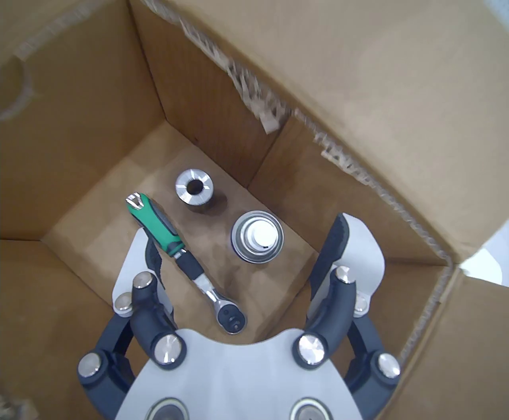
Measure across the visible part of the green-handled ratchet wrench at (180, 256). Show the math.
Real size ≈ 19.5 cm
Edge pixels: (131, 194), (240, 331)
Size in pixels = √((240 − 131)² + (331 − 194)²) = 175 px
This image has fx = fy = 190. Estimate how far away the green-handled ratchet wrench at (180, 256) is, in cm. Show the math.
Distance from the camera = focal length × real size ÷ size in pixels = 190 × 19.5 ÷ 175 = 21.2 cm
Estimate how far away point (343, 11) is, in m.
0.10
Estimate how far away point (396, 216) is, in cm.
12.1
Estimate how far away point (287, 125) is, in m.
0.12
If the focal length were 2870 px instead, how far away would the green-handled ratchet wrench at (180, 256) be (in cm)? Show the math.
Distance from the camera = focal length × real size ÷ size in pixels = 2870 × 19.5 ÷ 175 = 319.8 cm
